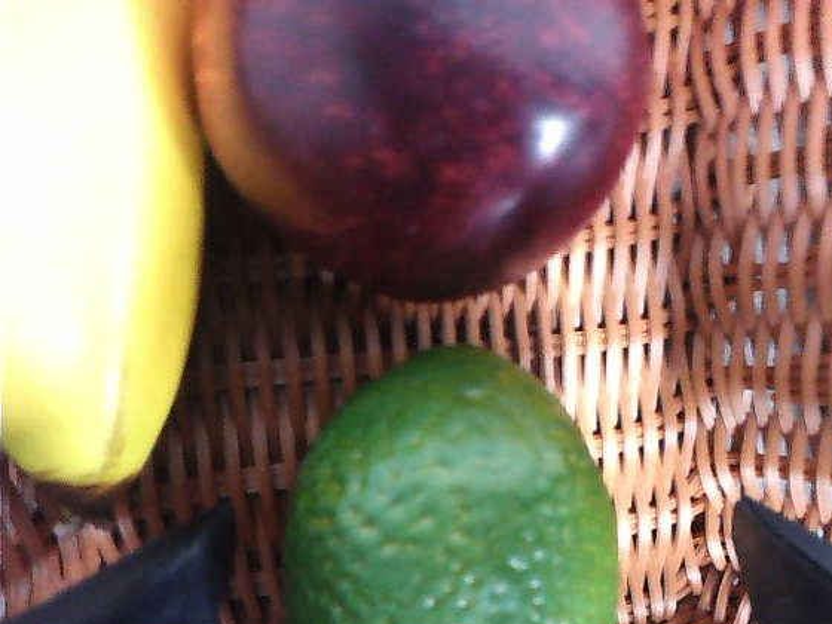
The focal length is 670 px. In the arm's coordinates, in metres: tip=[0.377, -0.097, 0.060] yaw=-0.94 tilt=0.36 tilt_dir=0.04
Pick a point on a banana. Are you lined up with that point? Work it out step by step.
Banana: pixel (89, 223)
Spot straight below the gripper: (491, 518)
Error right in the image ≈ -0.060 m
Error up in the image ≈ 0.050 m
Image right, in the arm's axes = (cos(yaw), sin(yaw)) = (cos(-0.94), sin(-0.94)) = (0.590, -0.808)
Image up, in the arm's axes = (-sin(yaw), cos(yaw)) = (0.808, 0.590)
Move = error right × image right + error up × image up = -0.060 × (0.590, -0.808) + 0.050 × (0.808, 0.590) = (0.005, 0.078) m
Target = tip + move = (0.377, -0.097) + (0.005, 0.078) = (0.382, -0.019) m
Distance to move = √(0.005² + 0.078²) = 0.078 m
Lined up (within 0.02 m)? 0.078 ≥ 0.02, so no
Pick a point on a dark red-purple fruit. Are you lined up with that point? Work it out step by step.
Dark red-purple fruit: pixel (431, 134)
Spot straight below the gripper: (491, 518)
Error right in the image ≈ -0.014 m
Error up in the image ≈ 0.059 m
Image right, in the arm's axes = (cos(yaw), sin(yaw)) = (cos(-0.94), sin(-0.94)) = (0.590, -0.808)
Image up, in the arm's axes = (-sin(yaw), cos(yaw)) = (0.808, 0.590)
Move = error right × image right + error up × image up = -0.014 × (0.590, -0.808) + 0.059 × (0.808, 0.590) = (0.039, 0.046) m
Target = tip + move = (0.377, -0.097) + (0.039, 0.046) = (0.416, -0.051) m
Distance to move = √(0.039² + 0.046²) = 0.060 m
Lined up (within 0.02 m)? 0.060 ≥ 0.02, so no
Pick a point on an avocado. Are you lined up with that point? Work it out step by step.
Avocado: pixel (453, 543)
Spot straight below the gripper: (491, 518)
Error right in the image ≈ -0.011 m
Error up in the image ≈ 0.004 m
Image right, in the arm's axes = (cos(yaw), sin(yaw)) = (cos(-0.94), sin(-0.94)) = (0.590, -0.808)
Image up, in the arm's axes = (-sin(yaw), cos(yaw)) = (0.808, 0.590)
Move = error right × image right + error up × image up = -0.011 × (0.590, -0.808) + 0.004 × (0.808, 0.590) = (-0.003, 0.011) m
Target = tip + move = (0.377, -0.097) + (-0.003, 0.011) = (0.374, -0.086) m
Distance to move = √((-0.003)² + 0.011²) = 0.011 m
Lined up (within 0.02 m)? 0.011 < 0.02, so yes
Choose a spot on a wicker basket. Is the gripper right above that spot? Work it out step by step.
Wicker basket: pixel (773, 297)
Spot straight below the gripper: (491, 518)
Error right in the image ≈ 0.059 m
Error up in the image ≈ 0.040 m
Image right, in the arm's axes = (cos(yaw), sin(yaw)) = (cos(-0.94), sin(-0.94)) = (0.590, -0.808)
Image up, in the arm's axes = (-sin(yaw), cos(yaw)) = (0.808, 0.590)
Move = error right × image right + error up × image up = 0.059 × (0.590, -0.808) + 0.040 × (0.808, 0.590) = (0.067, -0.024) m
Target = tip + move = (0.377, -0.097) + (0.067, -0.024) = (0.444, -0.121) m
Distance to move = √(0.067² + (-0.024)²) = 0.071 m
Lined up (within 0.02 m)? 0.071 ≥ 0.02, so no
